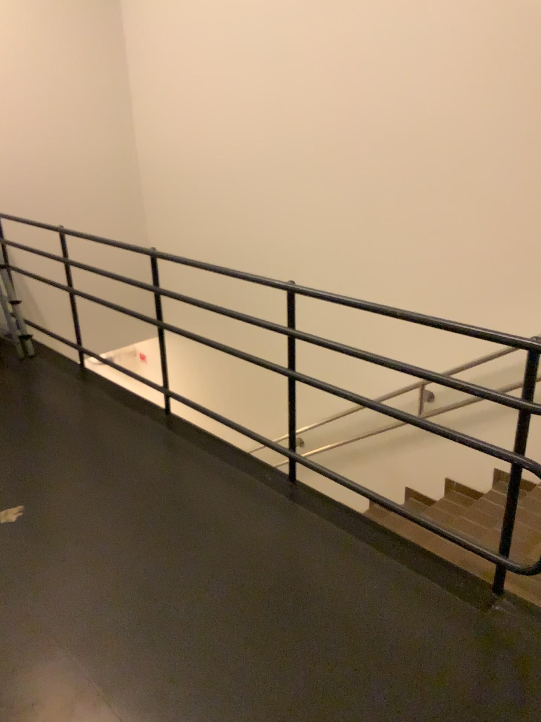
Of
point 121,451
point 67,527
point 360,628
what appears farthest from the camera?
point 121,451

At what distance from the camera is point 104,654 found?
70.9 inches

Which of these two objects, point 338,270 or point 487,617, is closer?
point 487,617

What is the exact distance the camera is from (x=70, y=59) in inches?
170

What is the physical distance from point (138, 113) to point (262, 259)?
1651 mm

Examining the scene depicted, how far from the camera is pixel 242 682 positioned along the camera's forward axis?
67.1 inches

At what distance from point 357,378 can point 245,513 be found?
60.6 inches

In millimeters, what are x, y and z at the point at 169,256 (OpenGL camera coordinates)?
(-468, 450, -2820)

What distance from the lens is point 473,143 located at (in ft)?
9.30

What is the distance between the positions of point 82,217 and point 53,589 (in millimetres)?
3280

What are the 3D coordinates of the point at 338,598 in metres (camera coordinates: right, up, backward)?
(0.23, -0.80, -1.98)

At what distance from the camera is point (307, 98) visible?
3.48 metres

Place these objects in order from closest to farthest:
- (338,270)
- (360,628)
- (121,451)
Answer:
(360,628) < (121,451) < (338,270)

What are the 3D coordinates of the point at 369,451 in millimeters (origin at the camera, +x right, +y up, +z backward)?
(653, -642, -3953)

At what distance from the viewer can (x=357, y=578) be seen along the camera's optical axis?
2.06m

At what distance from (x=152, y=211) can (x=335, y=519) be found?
3.37 m

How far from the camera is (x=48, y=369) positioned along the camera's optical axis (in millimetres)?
3787

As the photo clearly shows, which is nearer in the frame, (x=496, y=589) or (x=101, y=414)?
(x=496, y=589)

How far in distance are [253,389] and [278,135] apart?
6.45 feet

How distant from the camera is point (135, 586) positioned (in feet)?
6.74

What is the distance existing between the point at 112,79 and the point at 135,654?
415 centimetres

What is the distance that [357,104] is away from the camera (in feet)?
10.6

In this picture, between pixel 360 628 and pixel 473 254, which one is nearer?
pixel 360 628
